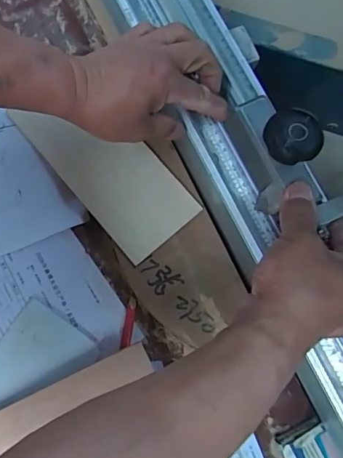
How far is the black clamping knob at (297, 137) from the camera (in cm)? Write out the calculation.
Opposite edges: (263, 137), (324, 137)
Real size ≈ 4.9 cm
Apparent size = 324 − 263 = 61 px
Focal length ≈ 440 px
Depth = focal length × real size ÷ apparent size = 440 × 4.9 ÷ 61 = 35.3 cm
